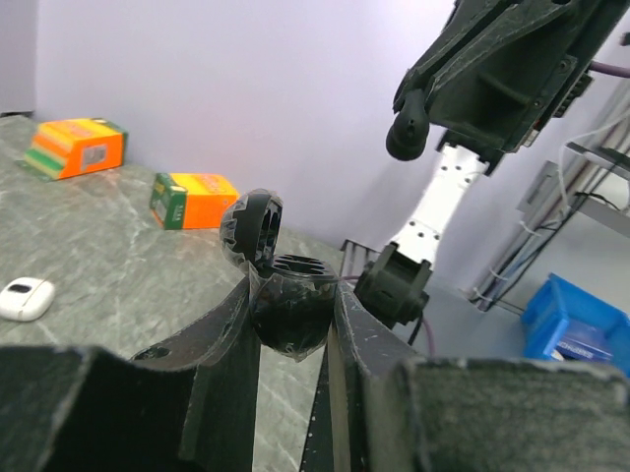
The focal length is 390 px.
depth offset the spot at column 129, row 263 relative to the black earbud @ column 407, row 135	15.0 in
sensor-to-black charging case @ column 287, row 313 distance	4.2 in
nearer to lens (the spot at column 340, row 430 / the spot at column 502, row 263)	The spot at column 340, row 430
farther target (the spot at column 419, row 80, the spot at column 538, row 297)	The spot at column 538, row 297
